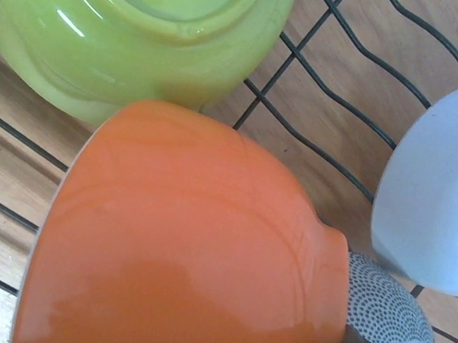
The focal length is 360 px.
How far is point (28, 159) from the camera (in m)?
0.157
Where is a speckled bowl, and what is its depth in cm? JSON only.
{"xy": [387, 308], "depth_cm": 16.0}
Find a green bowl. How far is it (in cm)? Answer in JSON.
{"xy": [123, 38], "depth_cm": 9.7}
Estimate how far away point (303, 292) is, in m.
0.086
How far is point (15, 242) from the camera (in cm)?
16.5
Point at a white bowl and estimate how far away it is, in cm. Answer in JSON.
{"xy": [436, 203], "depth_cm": 15.0}
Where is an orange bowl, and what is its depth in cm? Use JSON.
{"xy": [171, 286], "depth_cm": 7.5}
